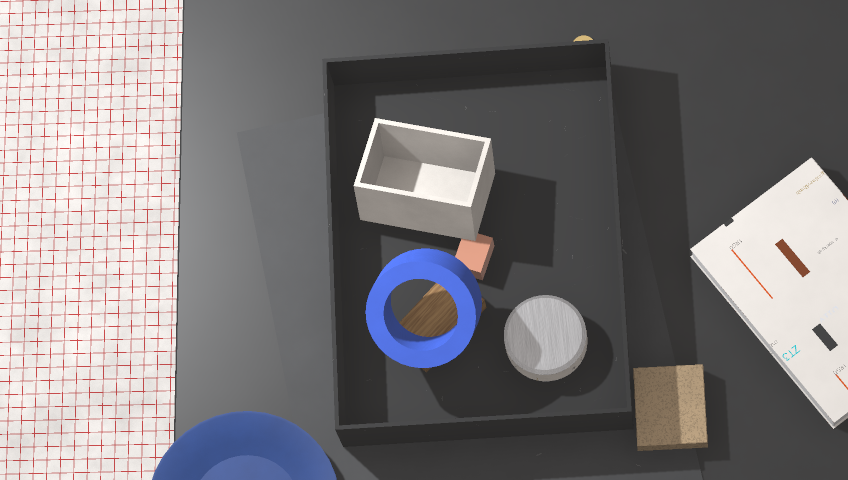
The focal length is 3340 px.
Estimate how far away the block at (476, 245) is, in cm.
353.1
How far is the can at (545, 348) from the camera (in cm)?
345.8
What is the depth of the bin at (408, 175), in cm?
349.2
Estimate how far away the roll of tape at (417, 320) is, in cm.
339.6
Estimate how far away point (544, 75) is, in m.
3.545
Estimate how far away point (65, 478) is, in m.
4.147
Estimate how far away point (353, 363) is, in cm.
347.0
